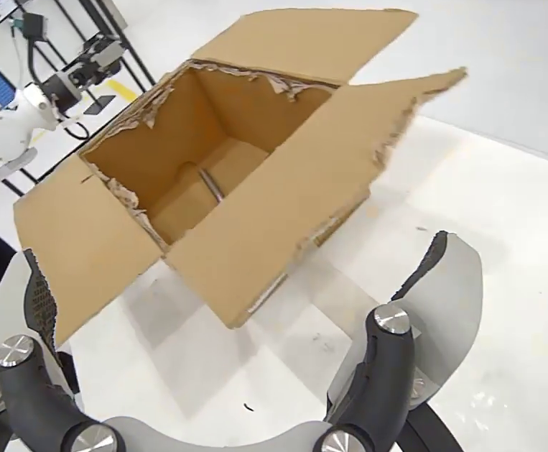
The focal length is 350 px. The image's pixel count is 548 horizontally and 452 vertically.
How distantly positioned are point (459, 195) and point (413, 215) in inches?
2.24

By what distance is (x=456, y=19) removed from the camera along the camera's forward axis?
175.1cm

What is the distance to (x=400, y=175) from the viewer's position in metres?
0.46

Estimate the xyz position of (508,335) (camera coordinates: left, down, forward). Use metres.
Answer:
(-0.206, 0.097, 0.320)

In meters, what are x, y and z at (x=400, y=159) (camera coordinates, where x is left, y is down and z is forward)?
(-0.164, -0.088, 0.472)

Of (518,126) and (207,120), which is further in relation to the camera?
(518,126)

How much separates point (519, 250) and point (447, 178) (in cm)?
11.6

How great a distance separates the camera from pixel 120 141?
1.700 ft

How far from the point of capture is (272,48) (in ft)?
1.40

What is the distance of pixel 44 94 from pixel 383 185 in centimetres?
54.2

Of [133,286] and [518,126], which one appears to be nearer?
[133,286]

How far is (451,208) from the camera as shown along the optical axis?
1.339 ft

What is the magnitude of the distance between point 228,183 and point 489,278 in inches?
14.88

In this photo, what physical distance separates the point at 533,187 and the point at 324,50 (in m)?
0.27

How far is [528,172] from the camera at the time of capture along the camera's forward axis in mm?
397

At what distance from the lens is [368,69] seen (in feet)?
5.76

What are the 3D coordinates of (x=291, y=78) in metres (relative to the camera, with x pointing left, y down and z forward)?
(-0.017, -0.165, 0.387)

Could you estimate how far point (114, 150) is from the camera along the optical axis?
518mm

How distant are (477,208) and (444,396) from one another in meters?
0.20

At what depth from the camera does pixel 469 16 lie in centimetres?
172.6
